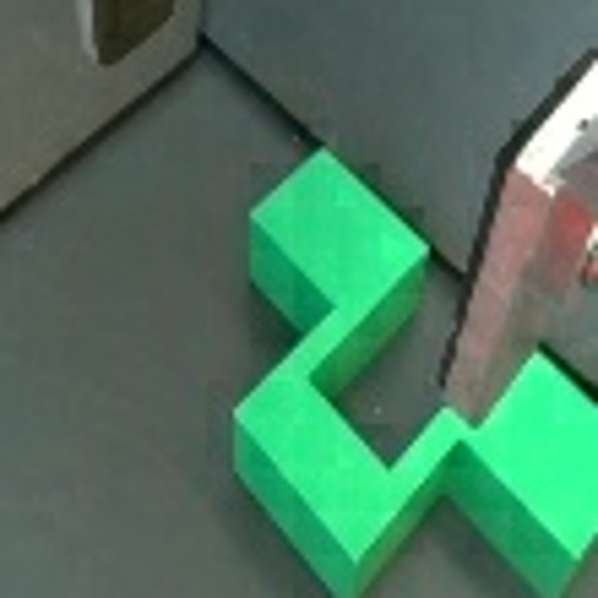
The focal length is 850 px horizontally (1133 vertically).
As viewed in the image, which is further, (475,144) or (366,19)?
(366,19)

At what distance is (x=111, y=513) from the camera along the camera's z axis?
31.8cm

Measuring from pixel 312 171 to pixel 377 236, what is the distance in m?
0.04

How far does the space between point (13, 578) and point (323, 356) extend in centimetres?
13.0

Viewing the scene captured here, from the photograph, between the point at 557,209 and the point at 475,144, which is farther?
the point at 475,144

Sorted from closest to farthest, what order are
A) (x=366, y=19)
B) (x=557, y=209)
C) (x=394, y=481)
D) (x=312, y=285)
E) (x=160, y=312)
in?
1. (x=557, y=209)
2. (x=394, y=481)
3. (x=312, y=285)
4. (x=160, y=312)
5. (x=366, y=19)

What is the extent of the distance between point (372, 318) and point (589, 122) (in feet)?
0.75

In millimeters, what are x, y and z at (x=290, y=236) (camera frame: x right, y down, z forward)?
(-4, -19, 351)

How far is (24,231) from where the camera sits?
0.38m

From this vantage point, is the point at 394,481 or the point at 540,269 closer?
the point at 540,269

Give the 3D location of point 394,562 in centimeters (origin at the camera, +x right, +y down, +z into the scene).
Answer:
(3.5, 7.3, 31.6)

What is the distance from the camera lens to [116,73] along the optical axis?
0.41 meters

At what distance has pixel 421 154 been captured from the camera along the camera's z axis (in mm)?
389

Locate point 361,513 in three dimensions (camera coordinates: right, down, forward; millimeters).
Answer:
(21, 55, 292)

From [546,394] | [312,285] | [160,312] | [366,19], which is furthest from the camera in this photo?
[366,19]

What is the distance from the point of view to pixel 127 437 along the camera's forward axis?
33.4cm

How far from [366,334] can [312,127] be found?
0.11 m

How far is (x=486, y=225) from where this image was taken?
12.1 cm

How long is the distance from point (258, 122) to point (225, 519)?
16.6 cm

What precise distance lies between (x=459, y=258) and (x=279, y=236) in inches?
3.24

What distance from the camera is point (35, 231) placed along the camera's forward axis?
38.2 cm

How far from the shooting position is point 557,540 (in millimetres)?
293

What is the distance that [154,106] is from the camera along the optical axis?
42.7cm
